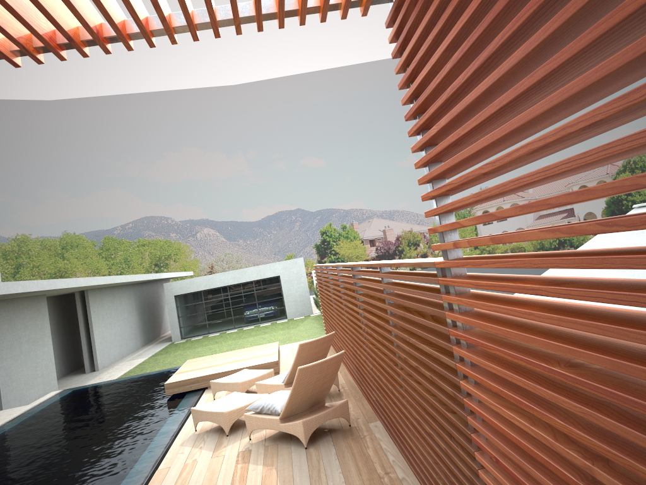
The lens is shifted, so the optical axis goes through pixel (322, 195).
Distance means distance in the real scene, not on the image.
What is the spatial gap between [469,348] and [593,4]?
1816 mm

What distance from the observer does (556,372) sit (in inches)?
67.2

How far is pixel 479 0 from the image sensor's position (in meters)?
1.78

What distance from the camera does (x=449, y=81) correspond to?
231cm

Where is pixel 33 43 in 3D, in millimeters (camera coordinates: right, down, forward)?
(-1407, -739, 2705)

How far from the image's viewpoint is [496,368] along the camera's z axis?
222 centimetres

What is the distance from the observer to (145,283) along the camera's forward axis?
29.4m

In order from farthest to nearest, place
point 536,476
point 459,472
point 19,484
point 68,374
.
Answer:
point 68,374 > point 19,484 > point 459,472 > point 536,476

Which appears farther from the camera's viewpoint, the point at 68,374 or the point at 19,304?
the point at 68,374

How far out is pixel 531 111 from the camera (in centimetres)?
157

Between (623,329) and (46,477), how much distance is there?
701 cm

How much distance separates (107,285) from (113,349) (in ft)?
10.4

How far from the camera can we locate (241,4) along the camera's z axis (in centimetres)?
281

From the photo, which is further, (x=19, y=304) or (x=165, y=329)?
(x=165, y=329)

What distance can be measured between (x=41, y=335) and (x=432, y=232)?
1645 cm

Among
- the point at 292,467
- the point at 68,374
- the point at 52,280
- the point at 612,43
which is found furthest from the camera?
the point at 68,374

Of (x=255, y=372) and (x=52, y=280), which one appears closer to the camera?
(x=255, y=372)

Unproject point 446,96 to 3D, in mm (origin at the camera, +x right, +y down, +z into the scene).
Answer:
(496, -397, 2231)

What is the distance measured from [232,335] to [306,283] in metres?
4.70

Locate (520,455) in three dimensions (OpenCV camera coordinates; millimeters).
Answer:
(772, 1011, 2176)

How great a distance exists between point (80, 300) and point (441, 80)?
21178mm

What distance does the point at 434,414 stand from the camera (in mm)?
3430

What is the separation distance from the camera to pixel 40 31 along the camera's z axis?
8.26 feet
